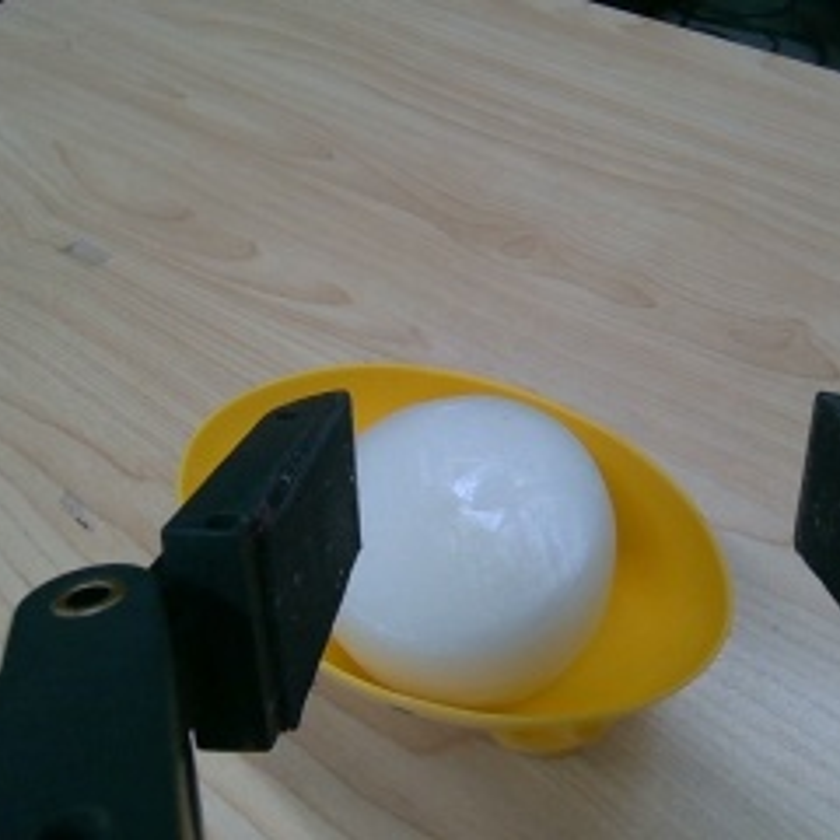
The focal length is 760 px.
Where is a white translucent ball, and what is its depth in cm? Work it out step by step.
Pixel: (477, 586)
Opposite edges: (463, 705), (497, 399)
Apparent size = √((497 − 463)² + (705 − 399)²) = 308 px
Physical size ≈ 6.4 cm
Depth = focal length × physical size ÷ apparent size = 760 × 6.4 ÷ 308 = 15.8 cm
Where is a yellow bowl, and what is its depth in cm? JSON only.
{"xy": [663, 628], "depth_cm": 15.8}
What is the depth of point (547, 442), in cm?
16.2
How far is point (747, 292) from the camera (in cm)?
27.5
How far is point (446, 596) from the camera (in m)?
0.145
